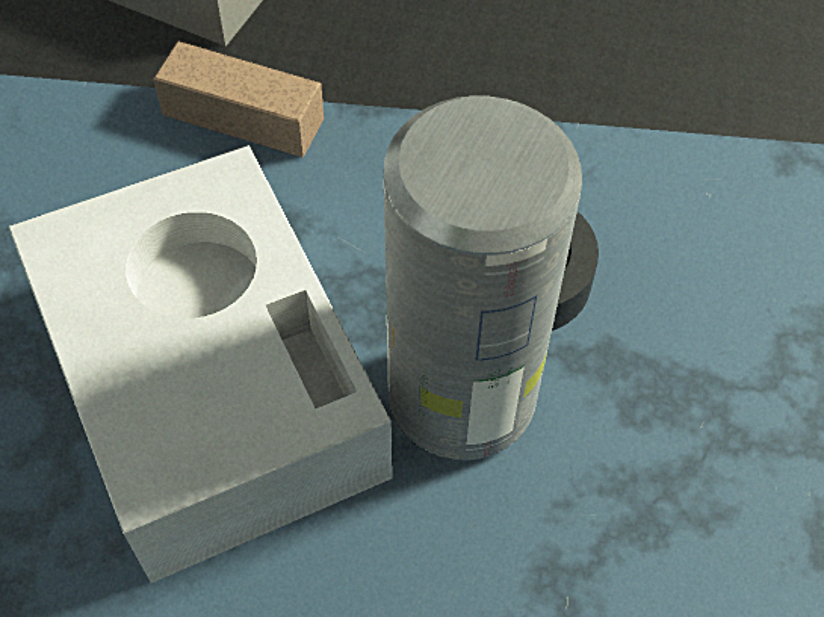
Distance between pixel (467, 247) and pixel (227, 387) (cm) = 11.2 centimeters
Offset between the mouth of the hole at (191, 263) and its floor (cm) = 1.8 centimeters
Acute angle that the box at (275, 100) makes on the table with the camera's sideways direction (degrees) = 20°
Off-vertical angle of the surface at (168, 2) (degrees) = 0°
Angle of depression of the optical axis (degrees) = 58°
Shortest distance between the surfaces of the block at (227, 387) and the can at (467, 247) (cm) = 0.9 centimeters
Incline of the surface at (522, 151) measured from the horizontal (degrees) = 0°
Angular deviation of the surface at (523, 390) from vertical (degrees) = 0°
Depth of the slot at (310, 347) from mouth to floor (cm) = 2.6 centimeters
